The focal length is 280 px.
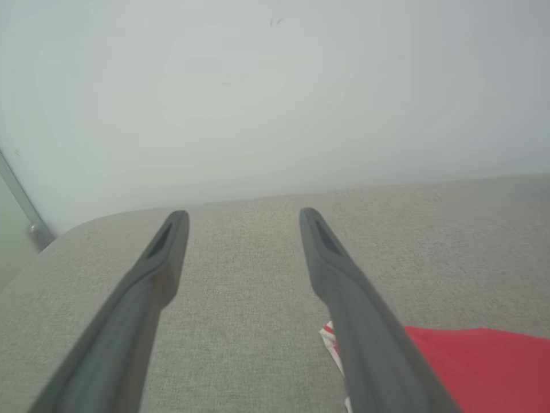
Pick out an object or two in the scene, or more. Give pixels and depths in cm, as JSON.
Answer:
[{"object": "wall", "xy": [259, 86], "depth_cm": 54.4}]

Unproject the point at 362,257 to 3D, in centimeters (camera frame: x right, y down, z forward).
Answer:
(9.6, 5.5, 31.4)

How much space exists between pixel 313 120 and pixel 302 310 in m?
0.421

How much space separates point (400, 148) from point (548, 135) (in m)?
0.313

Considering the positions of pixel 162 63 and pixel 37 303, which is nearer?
pixel 37 303

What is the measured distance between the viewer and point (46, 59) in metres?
0.512

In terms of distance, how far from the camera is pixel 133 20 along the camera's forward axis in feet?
1.575

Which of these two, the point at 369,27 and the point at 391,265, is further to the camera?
the point at 369,27

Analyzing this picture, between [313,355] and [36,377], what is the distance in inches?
9.57

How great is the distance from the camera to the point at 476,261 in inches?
11.58

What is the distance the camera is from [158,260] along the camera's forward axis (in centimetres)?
7.9

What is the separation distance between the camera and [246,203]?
1.505 feet

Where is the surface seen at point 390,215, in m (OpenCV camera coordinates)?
(0.153, 0.012, 0.380)

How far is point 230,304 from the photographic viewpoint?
0.904 feet

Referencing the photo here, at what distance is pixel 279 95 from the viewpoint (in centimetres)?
55.2

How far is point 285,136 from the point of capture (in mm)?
597

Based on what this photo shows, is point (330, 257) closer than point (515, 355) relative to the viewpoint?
Yes

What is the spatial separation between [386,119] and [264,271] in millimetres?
437
